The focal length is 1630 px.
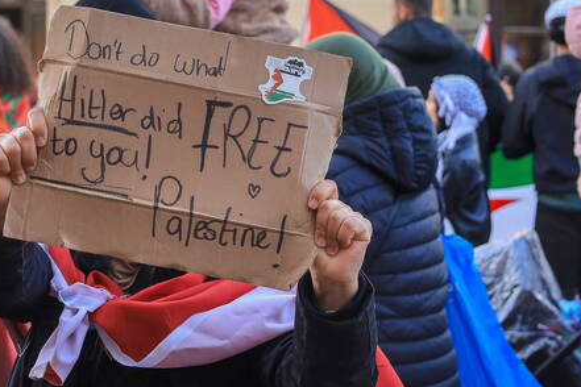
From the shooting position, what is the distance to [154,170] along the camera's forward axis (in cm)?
277

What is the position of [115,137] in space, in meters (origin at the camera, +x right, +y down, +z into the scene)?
(-0.30, -0.09, 2.76)

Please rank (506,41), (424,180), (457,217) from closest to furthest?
1. (424,180)
2. (457,217)
3. (506,41)

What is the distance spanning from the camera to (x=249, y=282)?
276 centimetres

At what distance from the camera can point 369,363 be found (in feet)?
9.62

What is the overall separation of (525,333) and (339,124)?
3.93m

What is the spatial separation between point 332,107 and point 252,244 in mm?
272

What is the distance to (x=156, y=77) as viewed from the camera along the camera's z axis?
2762mm

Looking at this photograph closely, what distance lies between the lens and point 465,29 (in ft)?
46.5

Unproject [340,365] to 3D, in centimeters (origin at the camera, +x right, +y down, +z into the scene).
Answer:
(9, 30, 288)

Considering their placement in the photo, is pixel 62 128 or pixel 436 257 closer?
pixel 62 128

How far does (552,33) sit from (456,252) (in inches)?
128

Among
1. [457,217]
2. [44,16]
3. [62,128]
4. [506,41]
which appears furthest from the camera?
[44,16]

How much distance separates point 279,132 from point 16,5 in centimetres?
1561

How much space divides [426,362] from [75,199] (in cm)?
194

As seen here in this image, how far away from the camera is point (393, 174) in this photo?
4.41 m

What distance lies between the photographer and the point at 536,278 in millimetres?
6805

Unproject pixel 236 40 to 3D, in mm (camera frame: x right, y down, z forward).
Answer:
(-93, -264, 2789)

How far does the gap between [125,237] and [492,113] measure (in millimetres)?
6204

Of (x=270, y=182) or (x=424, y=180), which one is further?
(x=424, y=180)

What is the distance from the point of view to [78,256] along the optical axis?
125 inches

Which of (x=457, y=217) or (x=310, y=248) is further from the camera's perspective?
(x=457, y=217)

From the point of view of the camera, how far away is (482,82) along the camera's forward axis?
8722 mm
